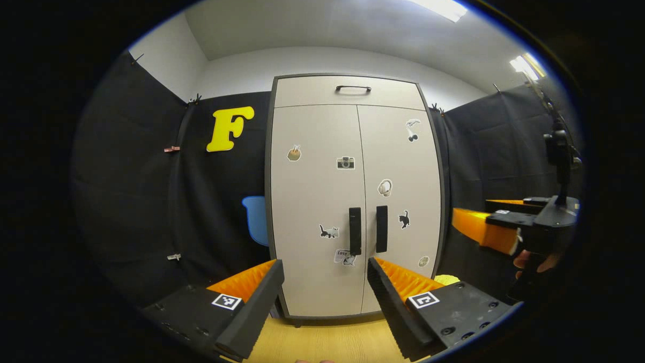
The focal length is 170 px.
(1) what depth is point (291, 74) at
(Unit: cm) Reply in plain English.
Solution: Approximately 51.4 cm.
(2) Looking at this photo, what's the depth of point (345, 272), in cm? Reply in plain English.
Solution: 44.3 cm.
(3) Need depth of point (450, 237) from the camera. (Unit: cm) Reply in plain English.
Solution: 87.9 cm or so.
(4) Of point (420, 297) and point (368, 109), which lies nearer to the camera? Reply in plain English.
Solution: Looks like point (420, 297).
(5) Depth reading at point (286, 230), in cm? Reply in plain English.
Solution: 44.6 cm or so.
(6) From where this photo was taken, how far away is point (299, 182), in cm? Reply in plain English.
Solution: It's about 45.8 cm away.
